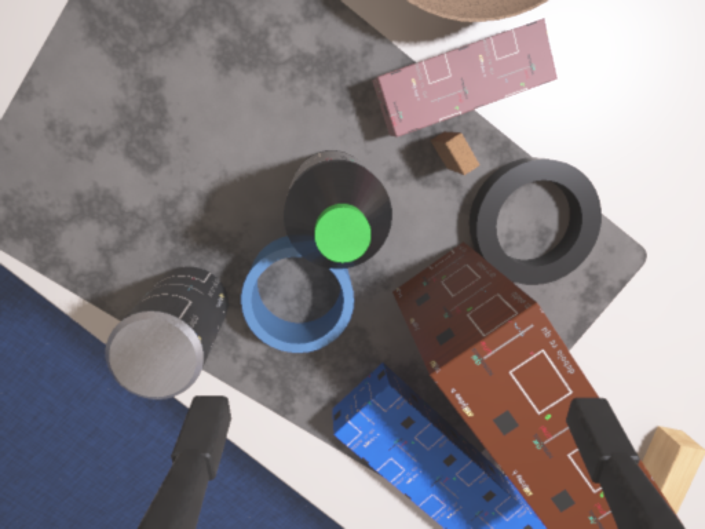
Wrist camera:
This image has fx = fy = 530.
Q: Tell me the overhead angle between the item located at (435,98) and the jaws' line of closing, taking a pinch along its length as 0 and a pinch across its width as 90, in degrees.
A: About 19°
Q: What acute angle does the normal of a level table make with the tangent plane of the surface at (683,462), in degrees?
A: About 89°
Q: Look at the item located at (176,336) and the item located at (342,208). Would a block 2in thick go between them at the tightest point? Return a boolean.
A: True
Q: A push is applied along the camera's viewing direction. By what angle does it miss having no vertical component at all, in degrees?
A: About 74°
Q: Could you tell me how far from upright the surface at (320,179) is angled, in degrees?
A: About 31°
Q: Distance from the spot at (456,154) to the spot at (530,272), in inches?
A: About 5in
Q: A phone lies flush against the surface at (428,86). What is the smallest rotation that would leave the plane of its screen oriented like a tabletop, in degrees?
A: About 0°
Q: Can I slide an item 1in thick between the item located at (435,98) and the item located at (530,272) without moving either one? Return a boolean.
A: True
